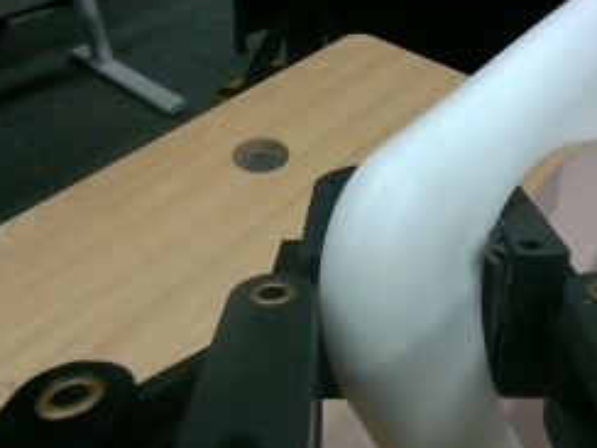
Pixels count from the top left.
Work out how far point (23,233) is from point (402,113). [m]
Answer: Straight line: 0.344 metres.
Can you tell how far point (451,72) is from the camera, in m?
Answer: Roughly 0.582 metres.
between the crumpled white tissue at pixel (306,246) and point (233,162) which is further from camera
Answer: No crumpled white tissue in view, so I can't say.
